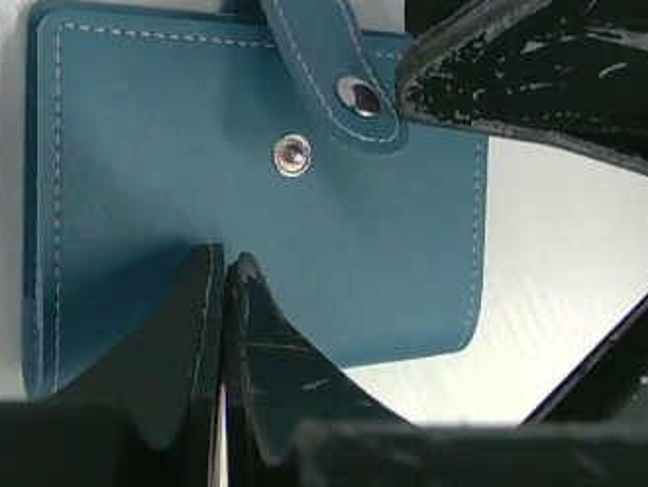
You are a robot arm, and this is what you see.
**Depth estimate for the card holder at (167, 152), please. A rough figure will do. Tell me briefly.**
Depth: 15 centimetres.

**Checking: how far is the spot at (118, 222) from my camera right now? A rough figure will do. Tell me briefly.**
Depth: 14 centimetres.

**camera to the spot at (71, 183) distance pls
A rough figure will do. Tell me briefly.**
Roughly 14 centimetres.

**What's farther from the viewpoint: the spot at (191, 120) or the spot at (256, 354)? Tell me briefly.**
The spot at (191, 120) is the farther one.

